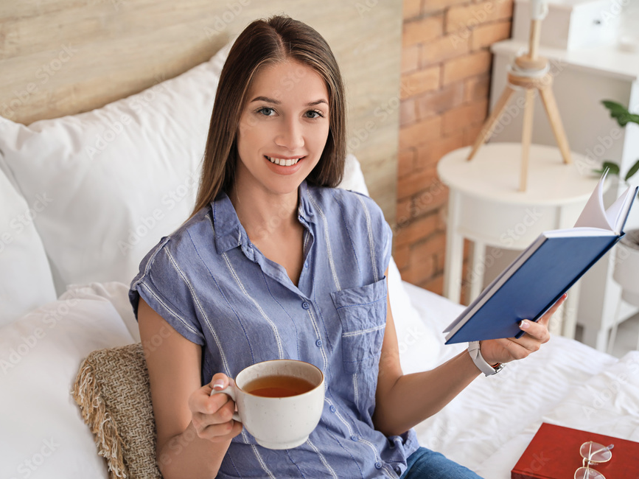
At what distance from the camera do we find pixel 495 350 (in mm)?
961

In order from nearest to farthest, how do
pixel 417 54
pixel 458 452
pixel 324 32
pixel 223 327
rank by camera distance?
pixel 223 327
pixel 458 452
pixel 324 32
pixel 417 54

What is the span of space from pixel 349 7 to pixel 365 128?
0.35 metres

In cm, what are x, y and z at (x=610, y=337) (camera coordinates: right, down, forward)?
(99, 33, 236)

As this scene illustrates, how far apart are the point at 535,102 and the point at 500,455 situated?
4.91 ft

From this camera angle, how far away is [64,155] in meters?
1.23

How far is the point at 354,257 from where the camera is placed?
3.65 ft

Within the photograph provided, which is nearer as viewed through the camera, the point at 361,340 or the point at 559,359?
the point at 361,340

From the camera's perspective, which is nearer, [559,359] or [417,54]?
[559,359]

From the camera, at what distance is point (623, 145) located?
211 centimetres

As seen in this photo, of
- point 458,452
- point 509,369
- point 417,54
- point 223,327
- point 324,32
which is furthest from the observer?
point 417,54

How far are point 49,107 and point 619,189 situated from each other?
1645mm

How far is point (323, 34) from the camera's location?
179 cm

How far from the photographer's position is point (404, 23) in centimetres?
204

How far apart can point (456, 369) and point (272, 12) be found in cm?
102

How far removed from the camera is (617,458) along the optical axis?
44.0 inches

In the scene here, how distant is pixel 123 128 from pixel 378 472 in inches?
30.6

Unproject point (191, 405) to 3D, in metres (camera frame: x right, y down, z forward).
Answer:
(-0.14, 0.18, 0.76)

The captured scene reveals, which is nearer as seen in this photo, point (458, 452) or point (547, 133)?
point (458, 452)

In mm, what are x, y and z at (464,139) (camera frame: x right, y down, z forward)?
(513, -353, 2468)

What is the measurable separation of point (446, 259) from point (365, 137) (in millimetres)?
448

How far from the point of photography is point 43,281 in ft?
3.90

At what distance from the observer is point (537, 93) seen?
2.41 meters
